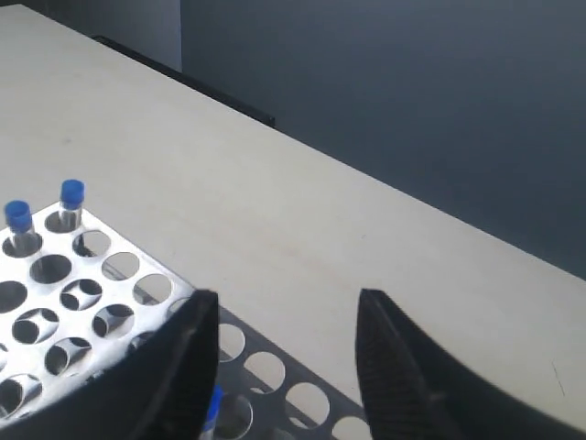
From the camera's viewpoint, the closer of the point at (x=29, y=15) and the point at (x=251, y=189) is the point at (x=251, y=189).
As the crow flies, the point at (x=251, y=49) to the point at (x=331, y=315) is 71 cm.
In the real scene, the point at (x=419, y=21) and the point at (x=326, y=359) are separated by 56 cm, point to point.
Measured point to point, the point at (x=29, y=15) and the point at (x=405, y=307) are 75 cm apart.
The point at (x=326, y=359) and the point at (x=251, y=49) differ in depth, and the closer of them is the point at (x=326, y=359).
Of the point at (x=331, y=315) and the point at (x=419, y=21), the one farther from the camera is the point at (x=419, y=21).
